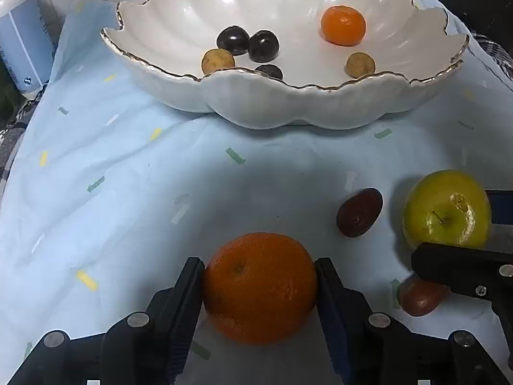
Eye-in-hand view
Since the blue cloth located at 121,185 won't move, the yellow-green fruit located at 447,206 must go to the left in the image to meet it.
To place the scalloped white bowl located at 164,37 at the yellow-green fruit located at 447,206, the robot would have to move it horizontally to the right in the image.
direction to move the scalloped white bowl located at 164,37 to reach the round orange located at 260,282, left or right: right
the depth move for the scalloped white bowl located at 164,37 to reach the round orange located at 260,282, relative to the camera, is closer
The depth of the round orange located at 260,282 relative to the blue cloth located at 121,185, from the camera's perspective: closer.
